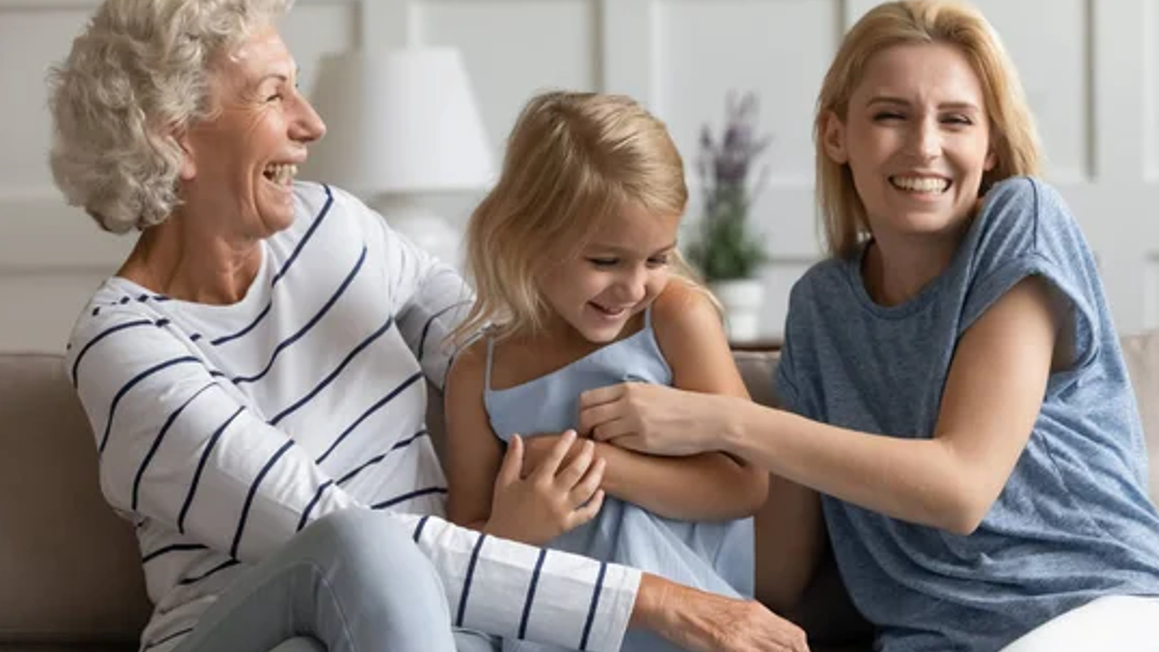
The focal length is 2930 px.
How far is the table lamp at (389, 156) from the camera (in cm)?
375.4
